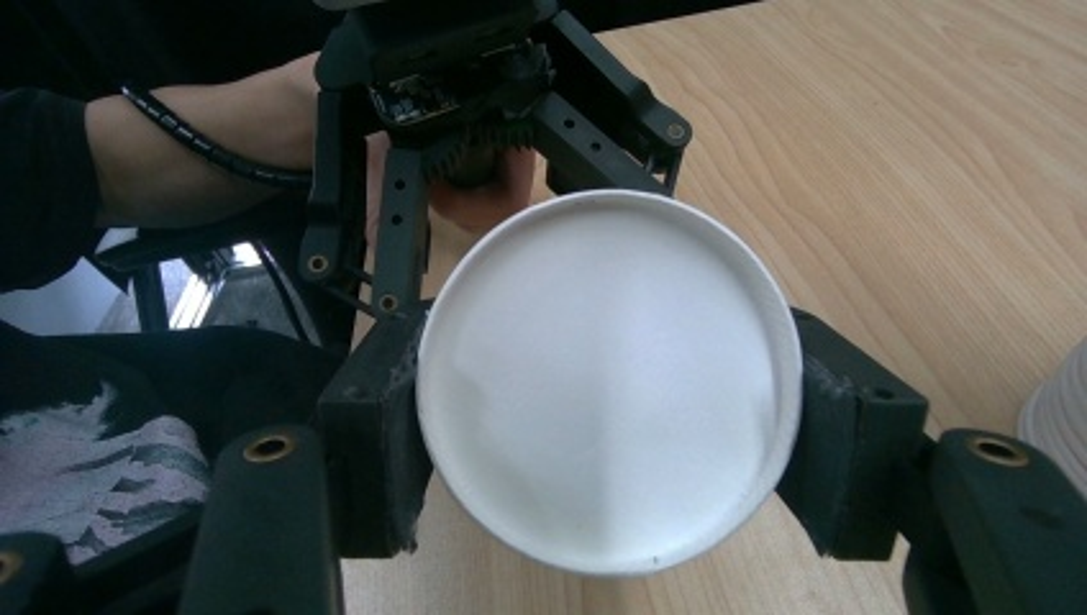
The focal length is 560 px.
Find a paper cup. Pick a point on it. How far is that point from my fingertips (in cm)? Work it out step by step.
Where the fingertips would meet: at (586, 339), depth ≈ 11.2 cm
Paper cup: at (608, 352), depth ≈ 8.1 cm
Forward = object depth − fingertip depth = 8.1 − 11.2 = -3.1 cm
Right of the fingertips ≈ 0.1 cm
Down from the fingertips ≈ 0.0 cm
Total distance = √(forward² + right² + down²) = √((-3.1)² + 0.1² + 0.0²) = 3.1 cm
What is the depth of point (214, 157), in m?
0.312
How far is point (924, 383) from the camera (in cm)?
20.3
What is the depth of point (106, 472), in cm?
24.7
